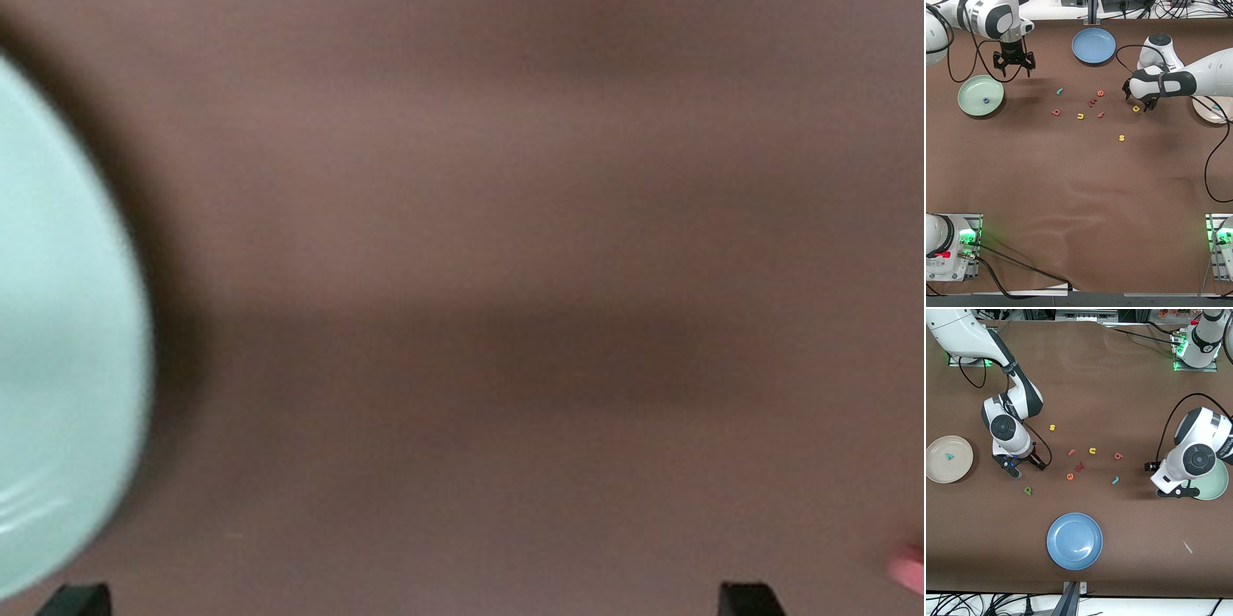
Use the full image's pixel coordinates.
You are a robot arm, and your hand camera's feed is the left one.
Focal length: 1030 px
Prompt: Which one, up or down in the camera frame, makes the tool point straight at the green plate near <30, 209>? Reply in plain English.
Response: Move the hand up.

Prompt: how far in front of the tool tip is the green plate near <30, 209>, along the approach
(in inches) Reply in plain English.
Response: 4 inches from the fingertips.

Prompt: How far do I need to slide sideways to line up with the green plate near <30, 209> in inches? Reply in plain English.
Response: 4 inches left to line up with the green plate near <30, 209>.

